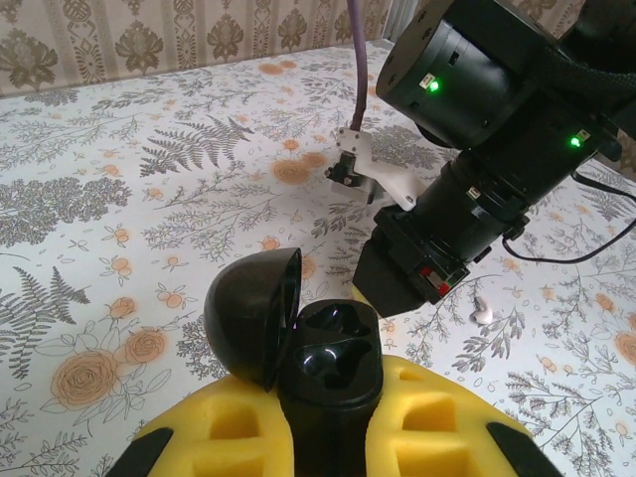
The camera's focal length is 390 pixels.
### How far away from the viewer does the surface at <412, 416> sit (centimeters)? Tell me briefly.
The surface at <412, 416> sits about 7 cm away.

### Which sits further from the lens, the surface at <413, 138> or the surface at <38, 334>? Tell me briefly.
The surface at <413, 138> lies farther out.

### Of the surface at <133, 69> and the surface at <126, 234>, which has the smaller depth? Tell me briefly.
The surface at <126, 234>.

